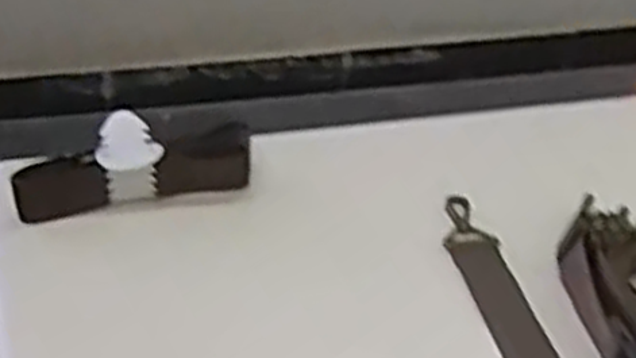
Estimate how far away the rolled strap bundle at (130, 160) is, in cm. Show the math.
Opposite edges: (11, 178), (250, 139)
True span ≈ 19.0 cm
Span in the image = sqrt((250 - 11)^2 + (178 - 139)^2) = 242 px
Focal length ≈ 1000 px
Depth = focal length * true span / span in the image = 1000 * 19.0 / 242 = 78.5 cm
